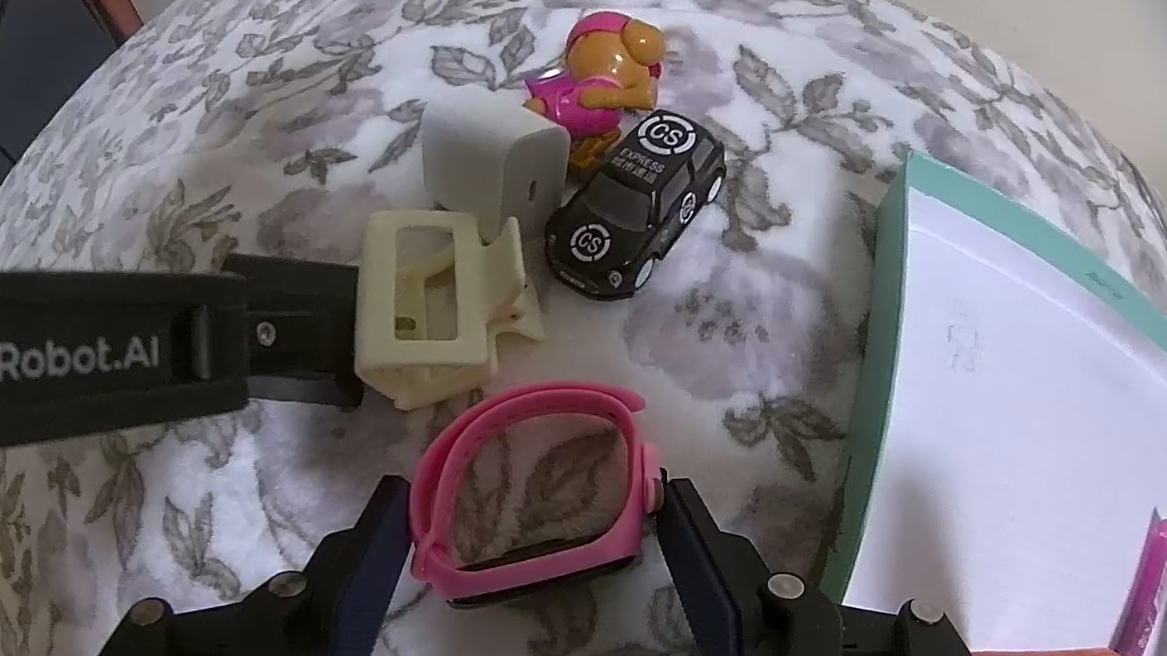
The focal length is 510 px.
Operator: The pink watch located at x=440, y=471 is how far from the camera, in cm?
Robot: 11.8 cm
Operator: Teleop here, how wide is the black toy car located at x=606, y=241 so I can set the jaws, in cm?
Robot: 3.1 cm
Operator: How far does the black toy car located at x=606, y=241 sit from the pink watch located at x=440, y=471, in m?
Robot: 0.078 m
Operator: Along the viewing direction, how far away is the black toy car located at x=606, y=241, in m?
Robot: 0.142 m
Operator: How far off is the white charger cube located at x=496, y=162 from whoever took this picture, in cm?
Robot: 13.3 cm
